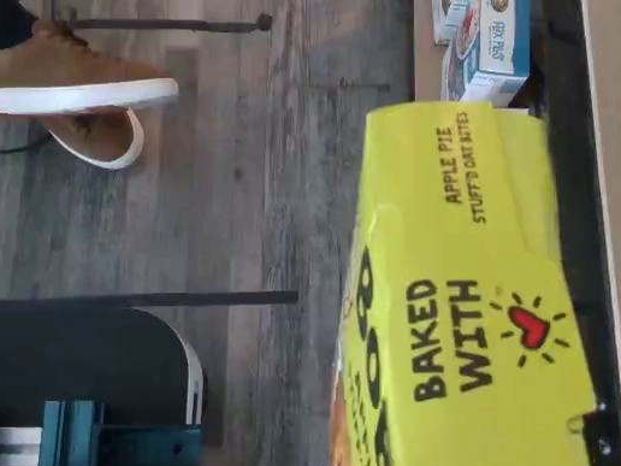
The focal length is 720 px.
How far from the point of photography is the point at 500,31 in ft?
2.907

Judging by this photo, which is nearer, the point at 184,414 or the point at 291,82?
the point at 184,414

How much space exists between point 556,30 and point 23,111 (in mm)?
790

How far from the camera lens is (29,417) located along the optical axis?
0.698m

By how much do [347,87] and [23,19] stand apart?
0.493m

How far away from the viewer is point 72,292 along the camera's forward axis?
1.085 m

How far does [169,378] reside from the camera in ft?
2.348

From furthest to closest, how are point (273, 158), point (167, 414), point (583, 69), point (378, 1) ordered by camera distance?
point (378, 1) → point (273, 158) → point (167, 414) → point (583, 69)

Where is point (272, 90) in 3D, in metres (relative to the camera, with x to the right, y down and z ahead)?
(-0.062, -0.232, 1.184)

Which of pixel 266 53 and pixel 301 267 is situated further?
pixel 266 53

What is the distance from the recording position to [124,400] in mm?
706

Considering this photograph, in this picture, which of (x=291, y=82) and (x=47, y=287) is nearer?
(x=47, y=287)

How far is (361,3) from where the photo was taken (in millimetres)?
1234

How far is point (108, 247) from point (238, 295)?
213 millimetres

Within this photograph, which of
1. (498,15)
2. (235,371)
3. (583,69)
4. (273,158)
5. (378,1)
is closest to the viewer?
(583,69)

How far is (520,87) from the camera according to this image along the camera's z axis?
94.6 cm

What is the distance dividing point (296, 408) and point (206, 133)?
45.3 cm

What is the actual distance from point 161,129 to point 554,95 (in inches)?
32.63

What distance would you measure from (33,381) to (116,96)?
0.429 metres

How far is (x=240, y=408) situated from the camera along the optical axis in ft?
3.393

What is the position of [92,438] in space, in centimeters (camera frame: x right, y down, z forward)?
(-19.2, 18.0, 64.4)

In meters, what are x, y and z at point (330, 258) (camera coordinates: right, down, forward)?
(0.030, 0.038, 1.100)

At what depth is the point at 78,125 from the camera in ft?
3.561
